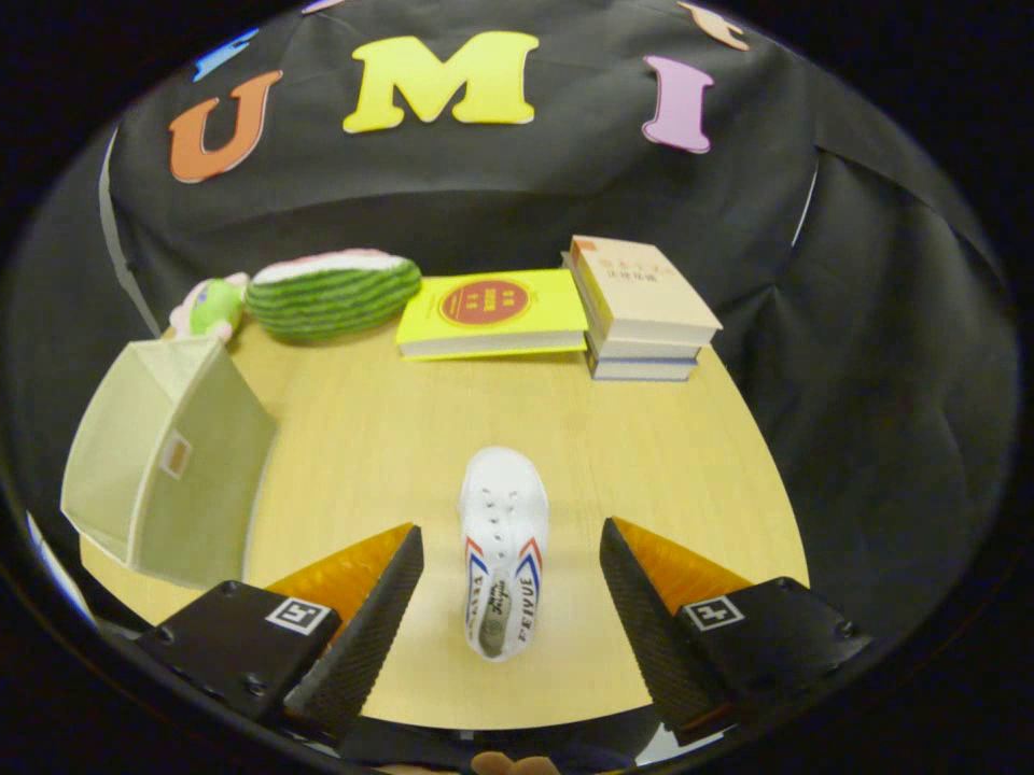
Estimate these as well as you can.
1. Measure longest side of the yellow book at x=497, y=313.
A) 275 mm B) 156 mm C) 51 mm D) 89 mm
A) 275 mm
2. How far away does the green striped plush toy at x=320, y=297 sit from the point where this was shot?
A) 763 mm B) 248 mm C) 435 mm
C) 435 mm
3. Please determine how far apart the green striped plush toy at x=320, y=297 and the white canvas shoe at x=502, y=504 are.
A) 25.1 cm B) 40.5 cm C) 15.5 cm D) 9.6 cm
B) 40.5 cm
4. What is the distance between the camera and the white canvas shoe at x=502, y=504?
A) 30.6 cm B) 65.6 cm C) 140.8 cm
A) 30.6 cm
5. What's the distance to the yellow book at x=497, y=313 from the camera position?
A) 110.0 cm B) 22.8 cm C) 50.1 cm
C) 50.1 cm
